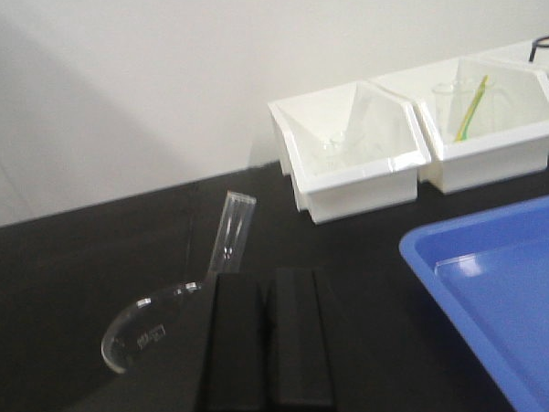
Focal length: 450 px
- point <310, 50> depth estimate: 72.4 cm
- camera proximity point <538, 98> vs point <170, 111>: point <538, 98>
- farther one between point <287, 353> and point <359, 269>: point <359, 269>
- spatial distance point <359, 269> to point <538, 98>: 30.6 cm
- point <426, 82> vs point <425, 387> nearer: point <425, 387>
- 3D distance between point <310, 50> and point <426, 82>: 18.9 cm
